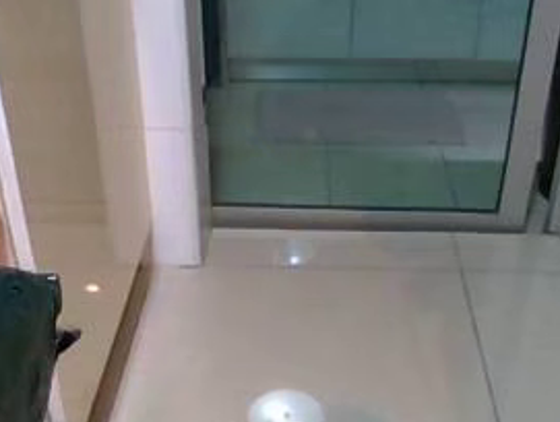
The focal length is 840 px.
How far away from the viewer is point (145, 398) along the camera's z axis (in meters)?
1.16

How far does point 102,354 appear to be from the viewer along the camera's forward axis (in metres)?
1.06

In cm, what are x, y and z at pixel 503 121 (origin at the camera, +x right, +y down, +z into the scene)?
(37.8, -15.3, 142.6)

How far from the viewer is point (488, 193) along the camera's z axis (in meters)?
1.49

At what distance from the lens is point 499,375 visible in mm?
1203

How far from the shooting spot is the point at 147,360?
1.23m

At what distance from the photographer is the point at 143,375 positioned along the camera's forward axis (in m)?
1.20

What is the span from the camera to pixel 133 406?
1.15 m

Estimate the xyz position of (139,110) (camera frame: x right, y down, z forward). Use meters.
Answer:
(-0.206, -0.147, 1.224)

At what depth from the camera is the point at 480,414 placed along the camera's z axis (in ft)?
3.71

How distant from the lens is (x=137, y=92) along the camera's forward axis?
1.21 m
